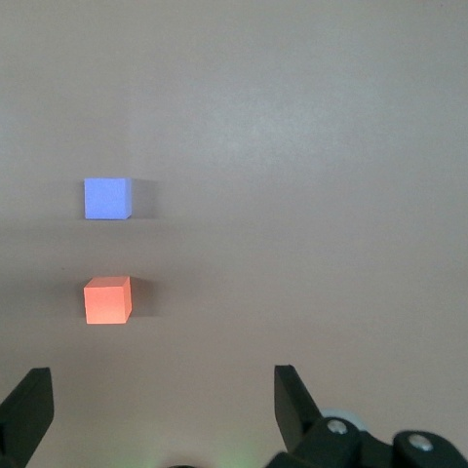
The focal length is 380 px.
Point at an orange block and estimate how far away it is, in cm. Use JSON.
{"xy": [106, 292], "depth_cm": 58.3}
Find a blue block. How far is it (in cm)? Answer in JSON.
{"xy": [106, 195], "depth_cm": 55.0}
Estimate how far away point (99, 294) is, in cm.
58.4
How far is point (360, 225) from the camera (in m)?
0.615
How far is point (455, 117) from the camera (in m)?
0.582
